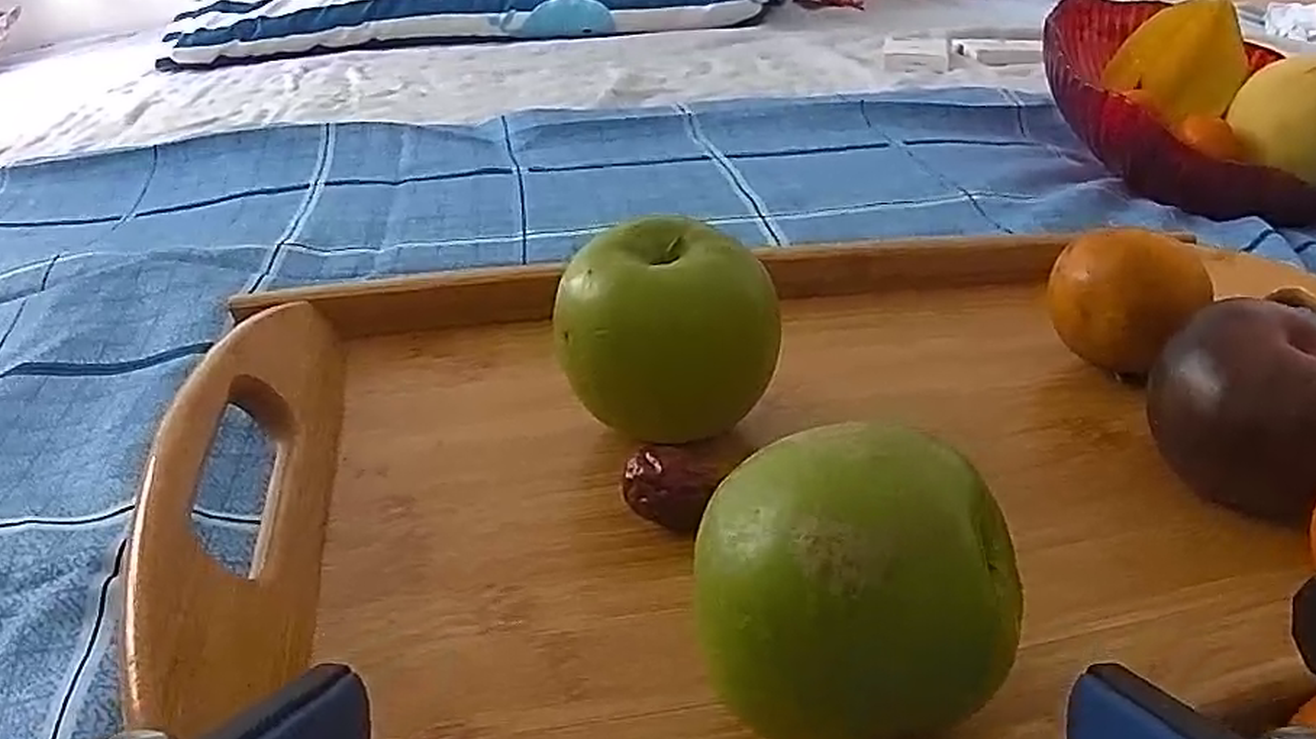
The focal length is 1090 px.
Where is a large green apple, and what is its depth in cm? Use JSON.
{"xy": [855, 571], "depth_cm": 16.6}
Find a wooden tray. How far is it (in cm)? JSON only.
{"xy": [452, 545], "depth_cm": 25.3}
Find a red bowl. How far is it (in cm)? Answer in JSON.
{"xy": [1089, 28], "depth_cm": 64.3}
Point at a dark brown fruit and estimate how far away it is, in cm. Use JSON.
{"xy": [1257, 394], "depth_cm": 25.3}
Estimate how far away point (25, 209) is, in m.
0.523
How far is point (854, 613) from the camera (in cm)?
16.5
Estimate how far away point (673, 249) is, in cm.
28.4
